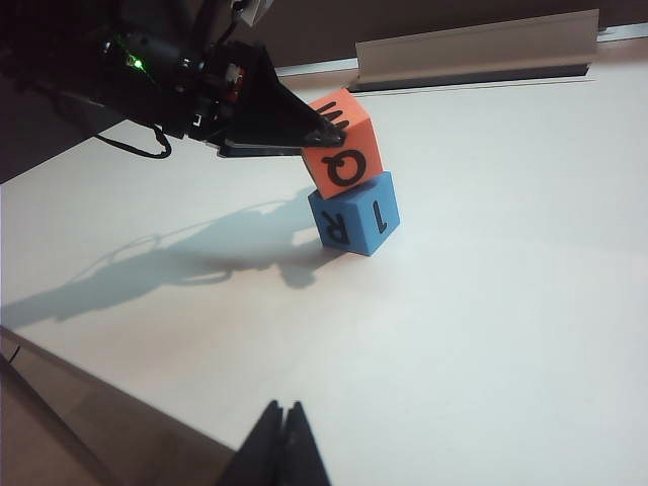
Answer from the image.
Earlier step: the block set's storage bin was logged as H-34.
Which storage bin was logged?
H-34
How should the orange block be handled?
Grip opposite sides gently and keep it steady
Depth check: is the blue letter block seen at (354,214) in front of pixel (232,239) from the camera's point of view?
yep
Let me know the depth of the orange letter block seen at (362,148). A rough figure will do. Use a full sentence.
The distance from the camera to the orange letter block seen at (362,148) is 34 cm.
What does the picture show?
A dark robot gripper holds an orange letter block against a blue one on a white table, with another gripper's tips at the bottom edge.
Pixel (516,274) — depth? A rough figure will do. Use a full sentence.
Looking through the camera, pixel (516,274) is about 31 cm away.
Distance of the white worktop seen at (485,305) from the lens? A rough figure will do. Use a full sentence.
The distance between the camera and the white worktop seen at (485,305) comes out to 29 cm.
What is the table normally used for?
Supporting objects and work
